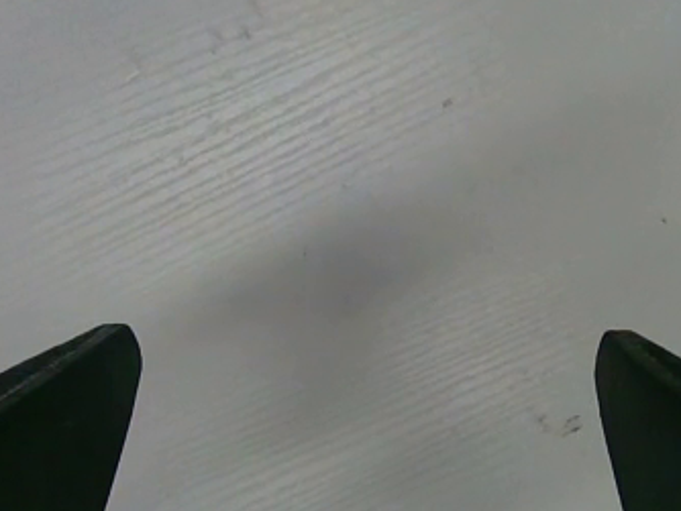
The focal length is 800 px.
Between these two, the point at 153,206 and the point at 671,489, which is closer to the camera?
the point at 671,489

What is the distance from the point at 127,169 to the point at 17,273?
2.14 inches

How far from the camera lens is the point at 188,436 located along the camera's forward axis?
0.298 meters

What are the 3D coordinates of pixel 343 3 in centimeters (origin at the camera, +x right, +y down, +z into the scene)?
(0.1, -9.0, 28.4)

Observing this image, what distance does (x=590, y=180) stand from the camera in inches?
11.41

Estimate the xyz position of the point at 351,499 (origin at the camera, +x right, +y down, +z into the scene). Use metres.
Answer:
(0.004, 0.092, 0.300)

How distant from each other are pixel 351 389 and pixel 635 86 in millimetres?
154

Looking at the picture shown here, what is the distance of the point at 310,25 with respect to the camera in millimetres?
284

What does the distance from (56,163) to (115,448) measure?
6.61 inches

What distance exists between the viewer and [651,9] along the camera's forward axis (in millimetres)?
284

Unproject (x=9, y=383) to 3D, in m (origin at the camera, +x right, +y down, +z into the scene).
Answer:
(-0.047, 0.018, 0.115)

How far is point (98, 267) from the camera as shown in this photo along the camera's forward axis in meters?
0.292

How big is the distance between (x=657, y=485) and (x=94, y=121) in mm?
233

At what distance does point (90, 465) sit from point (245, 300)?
6.35 inches

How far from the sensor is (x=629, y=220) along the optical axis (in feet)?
0.956

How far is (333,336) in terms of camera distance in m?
0.295

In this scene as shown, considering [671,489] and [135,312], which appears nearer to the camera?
[671,489]

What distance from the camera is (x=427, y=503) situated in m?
0.300

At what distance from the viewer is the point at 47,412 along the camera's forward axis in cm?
11.7

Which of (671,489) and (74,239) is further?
(74,239)

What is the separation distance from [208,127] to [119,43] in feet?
0.139
